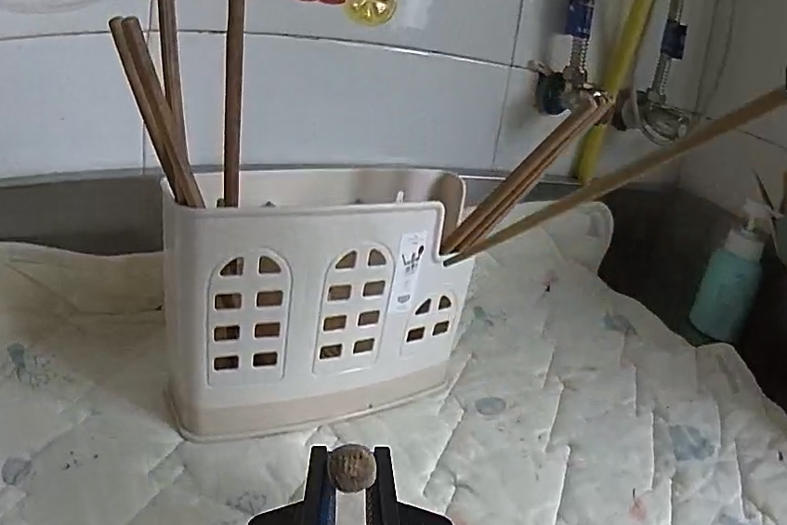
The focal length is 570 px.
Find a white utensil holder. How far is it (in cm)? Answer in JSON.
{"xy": [313, 303], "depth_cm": 31.2}
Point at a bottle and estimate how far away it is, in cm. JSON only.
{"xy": [731, 278], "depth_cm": 52.9}
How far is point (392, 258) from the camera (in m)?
0.32
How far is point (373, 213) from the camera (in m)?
0.30
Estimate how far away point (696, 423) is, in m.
0.39
